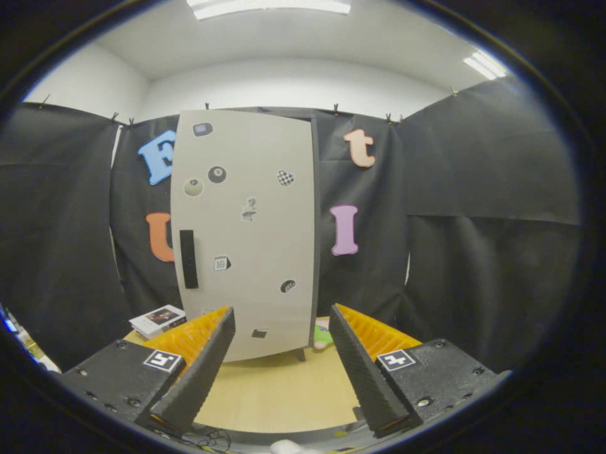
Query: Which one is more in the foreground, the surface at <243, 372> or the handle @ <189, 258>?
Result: The handle @ <189, 258>.
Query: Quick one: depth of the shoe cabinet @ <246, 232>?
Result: Approx. 45.4 centimeters.
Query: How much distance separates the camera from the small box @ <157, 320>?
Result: Approx. 62.1 centimeters.
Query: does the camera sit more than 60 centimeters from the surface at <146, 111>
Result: Yes.
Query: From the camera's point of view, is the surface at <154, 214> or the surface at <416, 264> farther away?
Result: The surface at <416, 264>.
